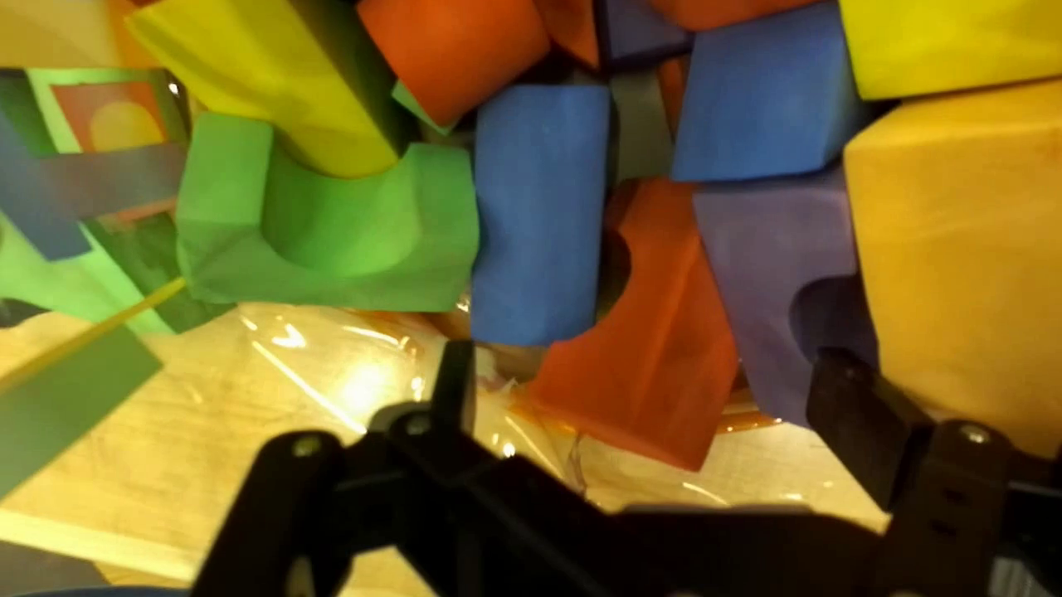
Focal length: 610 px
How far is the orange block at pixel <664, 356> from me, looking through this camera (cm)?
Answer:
15.9
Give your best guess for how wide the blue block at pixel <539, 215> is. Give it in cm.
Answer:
3.3
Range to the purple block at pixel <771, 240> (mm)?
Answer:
140
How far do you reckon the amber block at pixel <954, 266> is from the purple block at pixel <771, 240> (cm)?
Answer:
3.6
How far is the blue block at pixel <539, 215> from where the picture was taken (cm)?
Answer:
16.1
